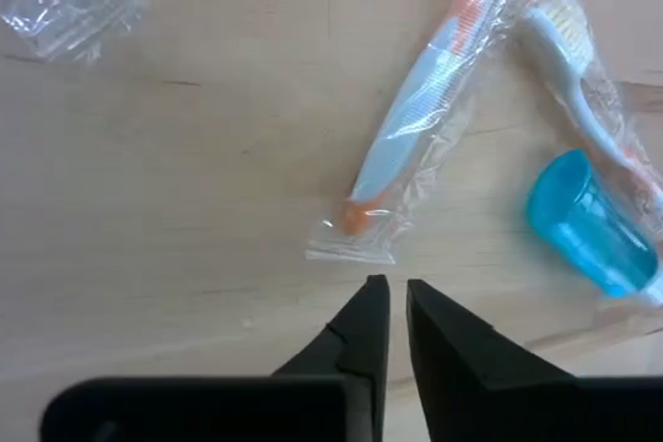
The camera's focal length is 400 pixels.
If you spun the picture half a turn, which of the white cap located at (x=657, y=292) or the blue bottle located at (x=575, y=216) would sit lower in the frame?
The blue bottle

Turning the camera which way, right or left, would succeed in moving the blue bottle located at (x=575, y=216) toward the centre of the frame?
Right

